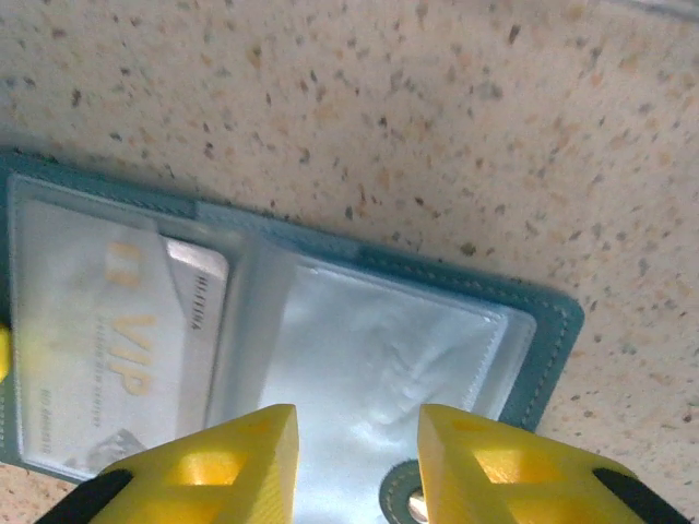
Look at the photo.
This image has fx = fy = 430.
Looking through the camera, the silver-grey card seen at (98, 349) is about thirteen centimetres away.
Measured in 3D, the distance from the small tab clasp seen at (406, 502) to the silver-grey card seen at (98, 349) is ten centimetres.
From the camera, the small tab clasp seen at (406, 502) is more distant than point (198, 30) by three centimetres.
The depth of point (273, 110) is ten centimetres.
The distance between the lens and point (623, 239) is ten centimetres.
From where the picture was taken, point (30, 154) is about eleven centimetres away.
